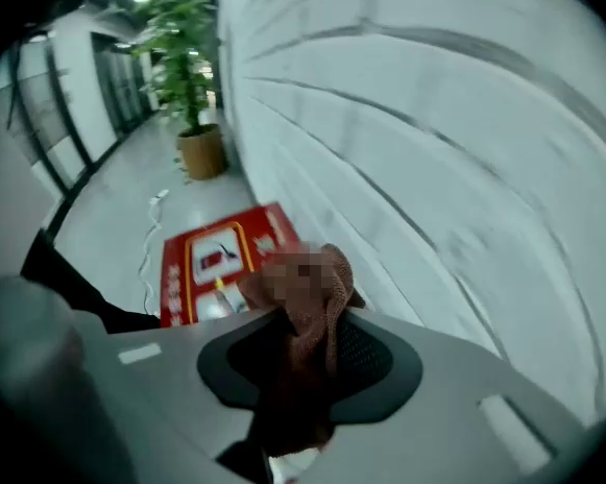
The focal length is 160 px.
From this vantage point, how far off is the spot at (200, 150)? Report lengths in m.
0.972 m
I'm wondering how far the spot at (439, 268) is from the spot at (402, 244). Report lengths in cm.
3.7 cm
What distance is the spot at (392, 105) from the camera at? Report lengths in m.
0.078 m
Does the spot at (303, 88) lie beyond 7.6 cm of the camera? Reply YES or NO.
YES
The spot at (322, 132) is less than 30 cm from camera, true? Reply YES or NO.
YES
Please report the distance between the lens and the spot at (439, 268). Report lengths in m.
0.091 m
